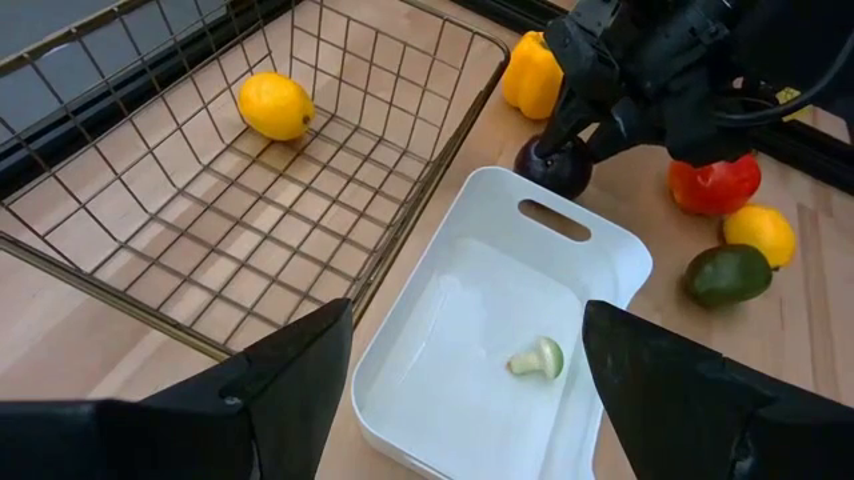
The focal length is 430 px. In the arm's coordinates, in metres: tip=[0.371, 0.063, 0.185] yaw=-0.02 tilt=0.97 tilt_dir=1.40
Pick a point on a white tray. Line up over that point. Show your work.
White tray: pixel (461, 339)
Going straight down, the gripper lands at: (388, 440)
Offset right in the picture ≈ 0.051 m
Offset up in the picture ≈ 0.076 m
Picture right, in the arm's axes = (cos(yaw), sin(yaw)) = (cos(-0.02), sin(-0.02)) = (1.000, -0.020)
Picture up, in the arm's axes = (-sin(yaw), cos(yaw)) = (0.020, 1.000)
Move = offset right × picture right + offset up × picture up = 0.051 × (1.000, -0.020) + 0.076 × (0.020, 1.000) = (0.053, 0.075) m
New position = tip + move = (0.371, 0.063) + (0.053, 0.075) = (0.424, 0.138) m
Distance to move = √(0.053² + 0.075²) = 0.092 m
Lined up before moving (within 0.02 m)? 0.092 ≥ 0.02, so no
